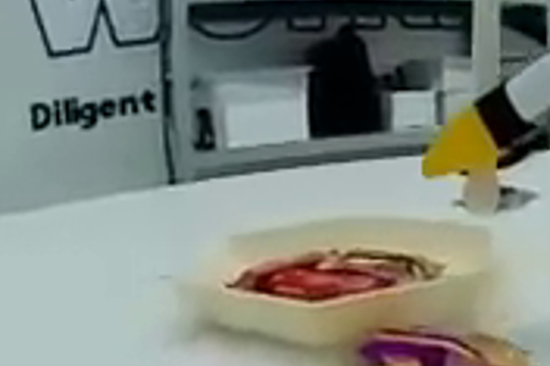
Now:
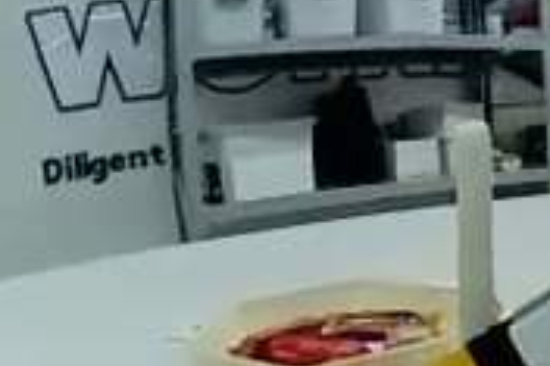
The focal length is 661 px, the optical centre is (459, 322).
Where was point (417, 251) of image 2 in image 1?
[415, 192]
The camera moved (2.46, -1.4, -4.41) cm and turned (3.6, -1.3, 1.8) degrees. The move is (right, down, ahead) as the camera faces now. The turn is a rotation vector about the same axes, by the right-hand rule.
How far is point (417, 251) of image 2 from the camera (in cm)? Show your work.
In image 1: (415, 192)
Lens distortion: small
Without the rotation = (415, 192) rotated by (-3.6, 1.3, -1.8) degrees = (427, 236)
Shift in y = 236 − 251 = -15 px
Pixels from centre = 236 − 322 = -86 px
Depth = (focal length × move down − pixels from centre × move ahead) ÷ shift = (661 × (-1.4) − (-86) × (-4.41)) ÷ (-15) = (-925.4 − 379.26) ÷ (-15) = -1304.66 ÷ (-15) = 87.0 cm
